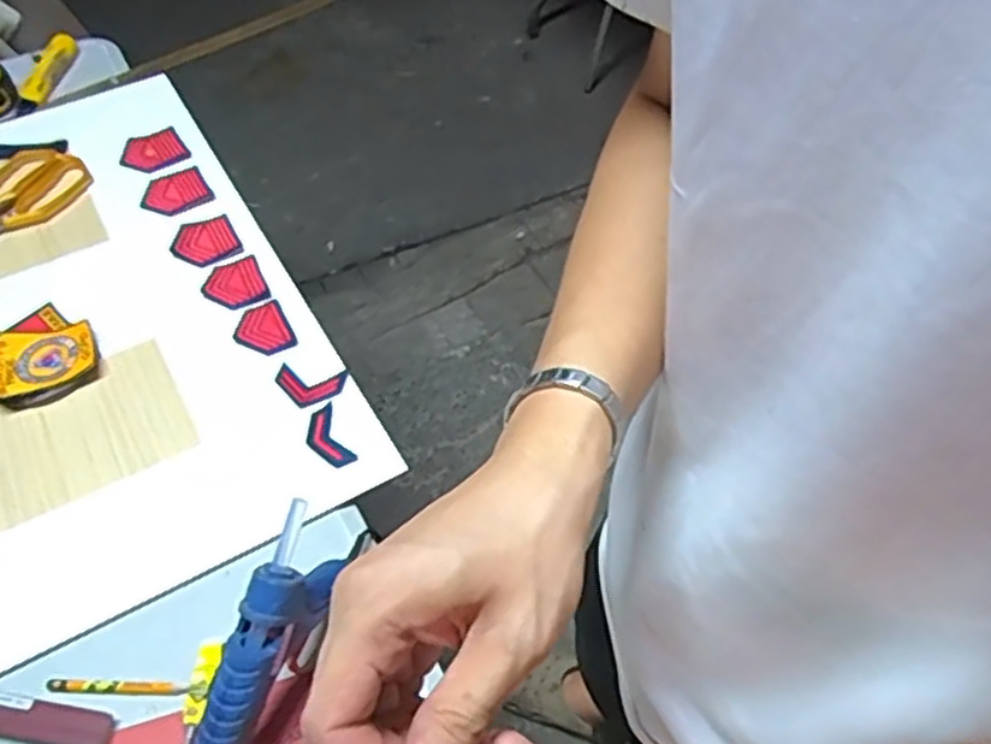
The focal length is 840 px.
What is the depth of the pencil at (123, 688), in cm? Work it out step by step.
Opposite edges: (46, 685), (196, 690)
Real size across the view ≈ 10.8 cm
Apparent size = sqrt((196 - 46)^2 + (690 - 685)^2) = 150 px
Depth = focal length * real size / apparent size = 840 * 10.8 / 150 = 60.5 cm
